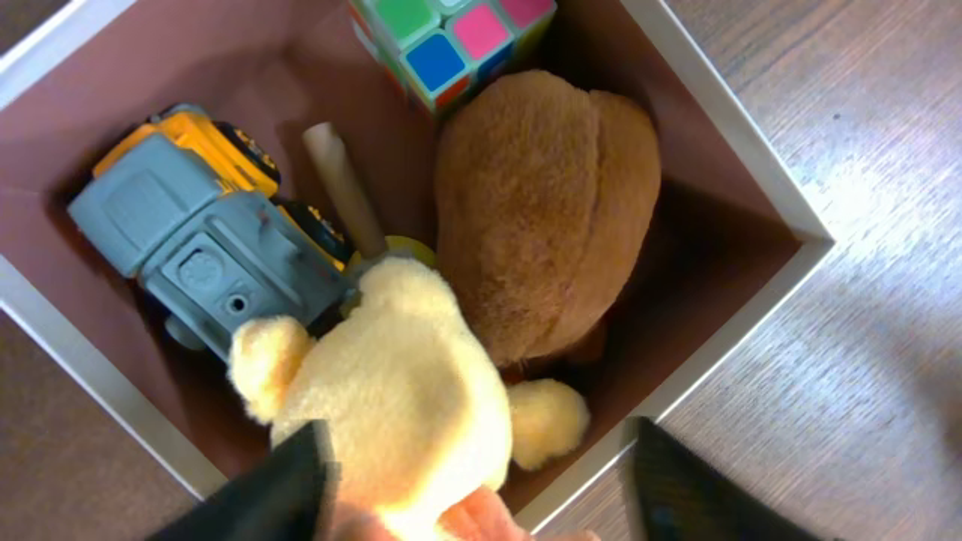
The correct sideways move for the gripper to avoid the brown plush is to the left.
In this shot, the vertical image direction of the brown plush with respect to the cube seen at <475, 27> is down.
